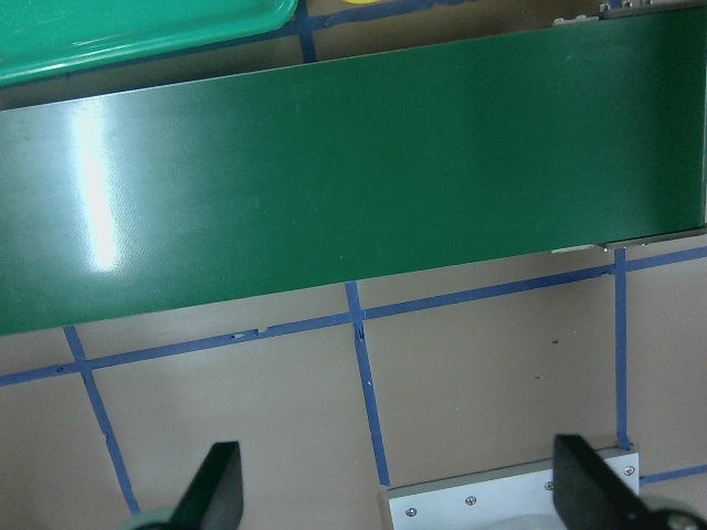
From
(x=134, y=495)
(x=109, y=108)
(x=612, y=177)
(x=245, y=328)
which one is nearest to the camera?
(x=109, y=108)

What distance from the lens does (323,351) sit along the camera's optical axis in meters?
0.461

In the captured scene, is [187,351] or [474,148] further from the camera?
[187,351]

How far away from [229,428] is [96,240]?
0.223 metres

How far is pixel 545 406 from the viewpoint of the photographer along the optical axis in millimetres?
492

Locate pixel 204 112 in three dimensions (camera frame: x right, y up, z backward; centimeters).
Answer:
(-9.7, 9.8, -32.9)

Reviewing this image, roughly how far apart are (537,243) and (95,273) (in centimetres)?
30.8

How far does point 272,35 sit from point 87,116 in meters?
0.143

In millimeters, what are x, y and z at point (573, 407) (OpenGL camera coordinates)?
(210, -138, -495)

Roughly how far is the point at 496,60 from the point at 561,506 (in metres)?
0.275

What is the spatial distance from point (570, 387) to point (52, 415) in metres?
0.481

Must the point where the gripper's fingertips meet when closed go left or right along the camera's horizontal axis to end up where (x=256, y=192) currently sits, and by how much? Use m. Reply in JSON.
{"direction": "left", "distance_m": 0.078}

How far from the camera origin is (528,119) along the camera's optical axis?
33.9 cm

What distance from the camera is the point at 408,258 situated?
361mm

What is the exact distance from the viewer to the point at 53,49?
371 mm

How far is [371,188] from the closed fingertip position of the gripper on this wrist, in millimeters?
216

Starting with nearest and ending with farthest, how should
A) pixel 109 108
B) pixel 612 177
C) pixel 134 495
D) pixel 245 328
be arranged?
1. pixel 109 108
2. pixel 612 177
3. pixel 245 328
4. pixel 134 495

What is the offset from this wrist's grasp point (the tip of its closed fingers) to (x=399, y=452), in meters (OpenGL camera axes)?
(0.030, -0.124, -0.339)

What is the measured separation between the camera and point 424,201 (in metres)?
0.350

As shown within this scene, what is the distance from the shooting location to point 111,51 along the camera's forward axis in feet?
1.163

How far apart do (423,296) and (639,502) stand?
0.338 m

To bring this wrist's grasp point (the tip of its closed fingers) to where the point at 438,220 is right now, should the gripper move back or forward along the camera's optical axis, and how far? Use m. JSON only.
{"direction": "forward", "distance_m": 0.194}

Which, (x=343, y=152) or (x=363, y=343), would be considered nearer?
(x=343, y=152)

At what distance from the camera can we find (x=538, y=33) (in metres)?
0.325

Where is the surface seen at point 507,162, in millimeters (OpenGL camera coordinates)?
(102, 69, -346)

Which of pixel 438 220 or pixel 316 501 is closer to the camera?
pixel 438 220

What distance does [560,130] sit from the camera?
342mm
